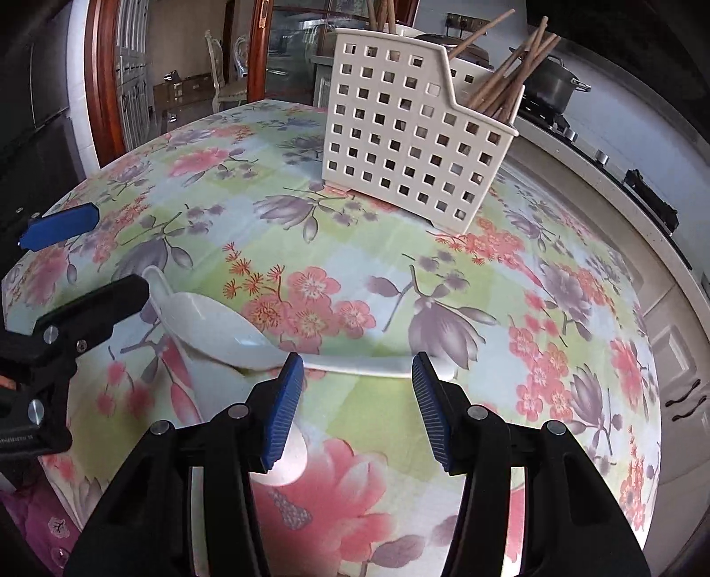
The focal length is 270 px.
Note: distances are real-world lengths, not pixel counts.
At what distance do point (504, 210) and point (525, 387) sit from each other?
0.23m

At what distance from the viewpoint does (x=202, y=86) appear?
3.42m

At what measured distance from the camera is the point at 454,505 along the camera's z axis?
0.322ft

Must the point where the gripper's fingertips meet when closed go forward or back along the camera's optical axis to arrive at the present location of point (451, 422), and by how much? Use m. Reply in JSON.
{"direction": "back", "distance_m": 0.055}

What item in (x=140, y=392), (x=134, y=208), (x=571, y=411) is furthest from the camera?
(x=134, y=208)

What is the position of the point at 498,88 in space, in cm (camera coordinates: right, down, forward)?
(12.3, -17.8, 16.4)

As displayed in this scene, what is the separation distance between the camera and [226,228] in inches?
7.49

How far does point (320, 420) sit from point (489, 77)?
0.951 feet

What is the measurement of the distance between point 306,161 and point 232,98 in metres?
2.39

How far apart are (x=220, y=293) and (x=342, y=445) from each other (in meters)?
0.11

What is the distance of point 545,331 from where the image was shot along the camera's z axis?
177 millimetres

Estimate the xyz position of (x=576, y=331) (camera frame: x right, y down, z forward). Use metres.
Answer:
(0.196, 0.034, 0.185)

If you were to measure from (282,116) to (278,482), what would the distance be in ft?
1.63

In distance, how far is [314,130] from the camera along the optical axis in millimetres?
349

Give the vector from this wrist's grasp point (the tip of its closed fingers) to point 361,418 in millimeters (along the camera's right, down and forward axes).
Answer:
(1, 24, -6)

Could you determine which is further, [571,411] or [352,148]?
[352,148]

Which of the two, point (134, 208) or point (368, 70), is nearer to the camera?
point (368, 70)

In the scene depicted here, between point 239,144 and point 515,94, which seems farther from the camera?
point 239,144

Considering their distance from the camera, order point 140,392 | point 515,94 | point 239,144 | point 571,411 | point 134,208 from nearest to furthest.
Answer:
point 140,392
point 571,411
point 515,94
point 134,208
point 239,144

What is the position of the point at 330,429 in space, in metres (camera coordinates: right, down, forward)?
(-0.012, 0.064, 0.118)

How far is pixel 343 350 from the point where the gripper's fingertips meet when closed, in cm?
1.9

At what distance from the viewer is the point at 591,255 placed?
11.32 inches

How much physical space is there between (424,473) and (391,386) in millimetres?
50

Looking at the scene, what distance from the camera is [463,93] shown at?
0.19m

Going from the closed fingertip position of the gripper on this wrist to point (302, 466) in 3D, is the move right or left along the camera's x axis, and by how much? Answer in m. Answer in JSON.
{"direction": "left", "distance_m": 0.025}

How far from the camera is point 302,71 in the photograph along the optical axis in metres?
1.09

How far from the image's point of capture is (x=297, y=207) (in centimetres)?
21.7
